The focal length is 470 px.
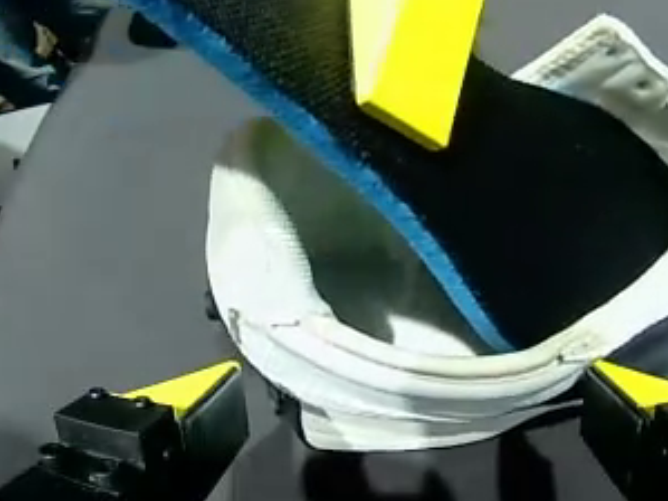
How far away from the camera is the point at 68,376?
21.5 centimetres

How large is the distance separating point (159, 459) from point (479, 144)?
8.4 centimetres

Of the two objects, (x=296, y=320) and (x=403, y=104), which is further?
(x=296, y=320)

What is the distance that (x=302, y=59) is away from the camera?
0.07 metres

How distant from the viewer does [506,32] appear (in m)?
0.28

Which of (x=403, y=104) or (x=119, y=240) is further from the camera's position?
(x=119, y=240)

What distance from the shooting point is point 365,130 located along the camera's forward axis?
2.78 inches

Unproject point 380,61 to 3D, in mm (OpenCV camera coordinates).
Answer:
(7, -29, 68)

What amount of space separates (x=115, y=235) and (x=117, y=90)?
0.14 meters

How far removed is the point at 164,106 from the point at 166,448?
27.4 cm

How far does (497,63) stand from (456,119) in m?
0.22

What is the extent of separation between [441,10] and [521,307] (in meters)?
0.06

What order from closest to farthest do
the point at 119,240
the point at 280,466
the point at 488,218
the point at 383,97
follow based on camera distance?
the point at 383,97
the point at 488,218
the point at 280,466
the point at 119,240

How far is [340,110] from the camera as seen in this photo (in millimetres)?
68

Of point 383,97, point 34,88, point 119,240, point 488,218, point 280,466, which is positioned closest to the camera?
point 383,97

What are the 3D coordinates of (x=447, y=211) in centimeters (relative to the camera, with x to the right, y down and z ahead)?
(2.0, -0.7, 8.2)

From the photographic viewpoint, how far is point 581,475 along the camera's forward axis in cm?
15.5

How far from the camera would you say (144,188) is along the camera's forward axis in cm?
26.6

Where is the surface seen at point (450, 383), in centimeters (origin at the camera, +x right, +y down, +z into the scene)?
(2.5, 3.1, 10.3)

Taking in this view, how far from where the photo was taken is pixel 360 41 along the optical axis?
71 mm

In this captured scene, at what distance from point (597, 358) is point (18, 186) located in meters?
0.36

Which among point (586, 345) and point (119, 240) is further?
point (119, 240)

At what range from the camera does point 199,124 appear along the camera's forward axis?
11.13 inches
